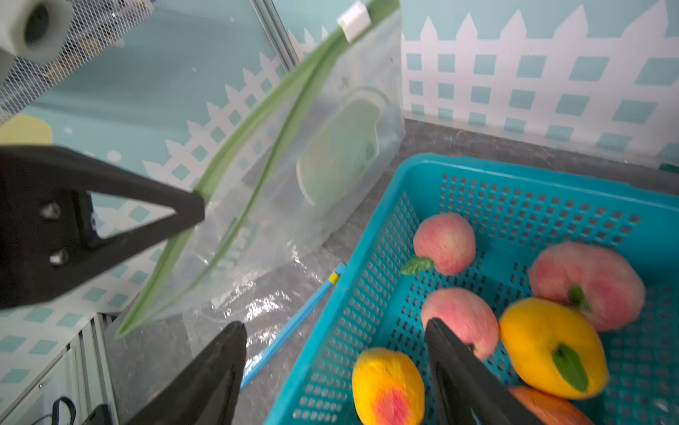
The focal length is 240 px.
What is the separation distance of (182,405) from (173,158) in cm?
59.8

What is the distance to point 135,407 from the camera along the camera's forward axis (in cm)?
38.4

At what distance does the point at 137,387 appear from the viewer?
40.2 cm

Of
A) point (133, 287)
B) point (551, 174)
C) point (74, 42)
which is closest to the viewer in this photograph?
point (551, 174)

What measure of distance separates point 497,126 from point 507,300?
0.983 ft

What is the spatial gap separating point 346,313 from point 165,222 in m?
0.191

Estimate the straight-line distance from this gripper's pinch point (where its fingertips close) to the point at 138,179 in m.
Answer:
0.132

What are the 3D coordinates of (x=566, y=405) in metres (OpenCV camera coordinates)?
(0.194, 0.155, 0.198)

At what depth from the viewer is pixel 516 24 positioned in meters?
0.319

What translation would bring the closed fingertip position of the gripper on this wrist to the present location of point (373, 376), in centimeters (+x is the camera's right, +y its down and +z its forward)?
(3.8, 10.6, 13.9)

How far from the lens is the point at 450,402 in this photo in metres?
0.083

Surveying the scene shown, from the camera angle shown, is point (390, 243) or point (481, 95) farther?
point (481, 95)

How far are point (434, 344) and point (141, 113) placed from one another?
2.006ft

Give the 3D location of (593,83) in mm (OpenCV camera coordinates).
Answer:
(344, -151, 314)

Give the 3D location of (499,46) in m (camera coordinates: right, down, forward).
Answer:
(0.243, -0.218, 0.349)

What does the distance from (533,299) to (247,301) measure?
1.291 feet

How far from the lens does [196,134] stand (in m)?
0.559

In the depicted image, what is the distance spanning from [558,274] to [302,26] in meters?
0.622

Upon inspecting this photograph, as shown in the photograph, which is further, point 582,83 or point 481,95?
point 481,95

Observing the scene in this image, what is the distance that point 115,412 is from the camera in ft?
1.286

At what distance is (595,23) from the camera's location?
0.276 meters

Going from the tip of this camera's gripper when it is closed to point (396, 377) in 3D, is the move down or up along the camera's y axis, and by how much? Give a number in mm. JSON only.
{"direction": "down", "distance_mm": 105}

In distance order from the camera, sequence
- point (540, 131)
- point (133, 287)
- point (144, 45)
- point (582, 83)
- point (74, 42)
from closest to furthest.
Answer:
point (74, 42), point (582, 83), point (540, 131), point (144, 45), point (133, 287)

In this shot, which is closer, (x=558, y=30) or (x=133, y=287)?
(x=558, y=30)

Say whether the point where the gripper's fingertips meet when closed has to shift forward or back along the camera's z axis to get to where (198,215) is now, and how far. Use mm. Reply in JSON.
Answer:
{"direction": "forward", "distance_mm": 60}

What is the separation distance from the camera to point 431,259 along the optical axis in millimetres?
294

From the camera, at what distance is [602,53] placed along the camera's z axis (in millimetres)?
290
